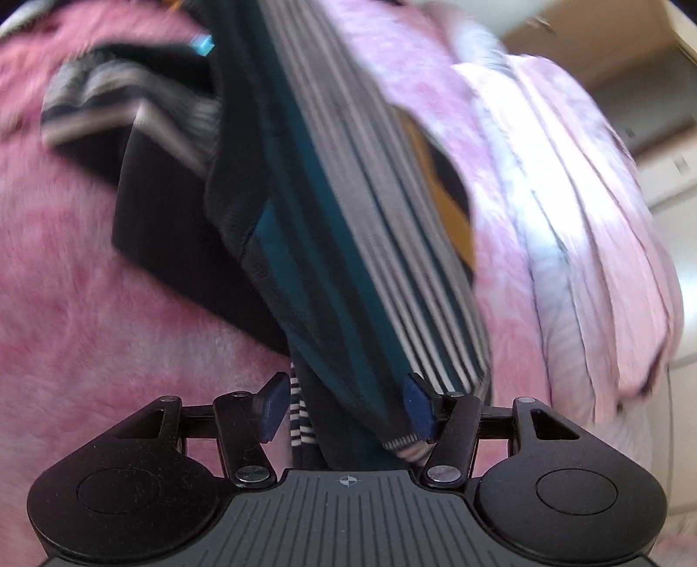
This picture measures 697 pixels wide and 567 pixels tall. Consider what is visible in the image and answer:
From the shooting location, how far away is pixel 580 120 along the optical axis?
0.46 meters

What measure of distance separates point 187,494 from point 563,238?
560 millimetres

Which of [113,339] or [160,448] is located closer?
[160,448]

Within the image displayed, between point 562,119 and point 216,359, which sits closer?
point 216,359

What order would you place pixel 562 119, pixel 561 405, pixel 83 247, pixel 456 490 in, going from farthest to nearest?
pixel 562 119, pixel 561 405, pixel 83 247, pixel 456 490

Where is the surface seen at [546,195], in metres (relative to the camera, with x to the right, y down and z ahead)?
(0.352, -0.181, 0.480)

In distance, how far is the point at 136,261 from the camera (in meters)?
0.19

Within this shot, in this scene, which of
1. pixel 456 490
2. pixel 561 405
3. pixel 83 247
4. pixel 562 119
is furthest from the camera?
pixel 562 119

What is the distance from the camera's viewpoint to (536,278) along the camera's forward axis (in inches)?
18.06

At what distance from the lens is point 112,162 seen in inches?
7.31

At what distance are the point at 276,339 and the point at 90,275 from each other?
0.14m

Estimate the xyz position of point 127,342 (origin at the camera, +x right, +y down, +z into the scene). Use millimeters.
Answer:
(-143, 29, 174)

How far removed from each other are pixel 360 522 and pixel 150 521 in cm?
3.7

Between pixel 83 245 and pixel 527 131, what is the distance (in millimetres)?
720

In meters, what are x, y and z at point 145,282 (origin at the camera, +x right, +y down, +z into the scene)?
(-0.139, -0.010, 0.192)

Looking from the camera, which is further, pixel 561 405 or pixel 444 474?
pixel 561 405

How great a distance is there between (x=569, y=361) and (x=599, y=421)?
10.6 cm

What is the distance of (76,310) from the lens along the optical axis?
0.15 metres

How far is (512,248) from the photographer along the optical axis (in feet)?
1.62

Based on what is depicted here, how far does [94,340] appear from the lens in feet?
0.52

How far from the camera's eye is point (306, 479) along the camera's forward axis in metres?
0.06

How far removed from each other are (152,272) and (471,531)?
226 millimetres

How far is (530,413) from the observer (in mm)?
76
